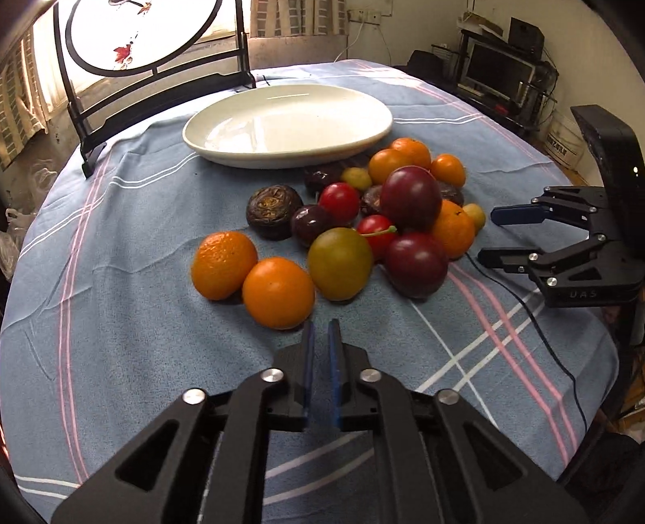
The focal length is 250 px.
Q: Determine whether the spot at (141, 185) or the spot at (305, 308) is closer to the camera. Return JSON.
A: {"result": "spot at (305, 308)"}
Q: Which is further into the scene, the spot at (164, 270) or the spot at (418, 332)? Return JSON.
A: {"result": "spot at (164, 270)"}
Q: From this vantage point, how far off is the spot at (470, 270)? (in inches) Return JSON.
A: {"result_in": 6.4}
Q: What's the distance from my viewpoint to the spot at (297, 270)? (in inches) Return JSON.
A: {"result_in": 5.1}
